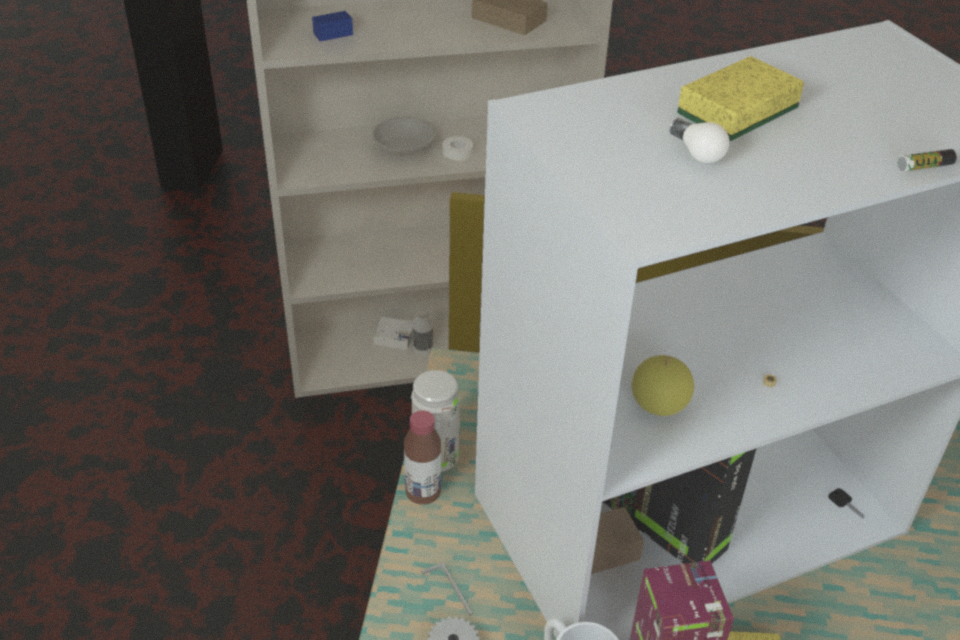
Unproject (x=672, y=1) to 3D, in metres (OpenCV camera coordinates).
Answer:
(0.755, -1.249, 4.250)

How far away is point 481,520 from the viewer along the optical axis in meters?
1.37

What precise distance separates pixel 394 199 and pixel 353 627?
969mm

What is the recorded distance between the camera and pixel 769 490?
55.65 inches

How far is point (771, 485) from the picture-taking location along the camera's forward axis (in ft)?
4.66

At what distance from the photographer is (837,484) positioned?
1424 mm

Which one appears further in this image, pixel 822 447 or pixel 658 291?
pixel 822 447

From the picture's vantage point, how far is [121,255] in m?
2.94

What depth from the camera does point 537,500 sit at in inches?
46.72

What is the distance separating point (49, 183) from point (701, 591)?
8.804 ft

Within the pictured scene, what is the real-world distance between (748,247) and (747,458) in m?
0.58

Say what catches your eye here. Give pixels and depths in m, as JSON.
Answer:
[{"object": "jar", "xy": [444, 409], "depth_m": 1.353}, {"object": "bottle", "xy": [422, 459], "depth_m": 1.333}]

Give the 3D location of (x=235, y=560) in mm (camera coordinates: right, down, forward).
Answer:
(-496, 487, 2196)

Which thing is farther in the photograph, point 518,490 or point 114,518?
point 114,518

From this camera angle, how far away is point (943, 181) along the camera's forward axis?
947mm

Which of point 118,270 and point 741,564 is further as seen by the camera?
point 118,270

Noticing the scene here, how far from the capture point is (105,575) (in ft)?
7.09

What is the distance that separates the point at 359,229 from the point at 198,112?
0.86m
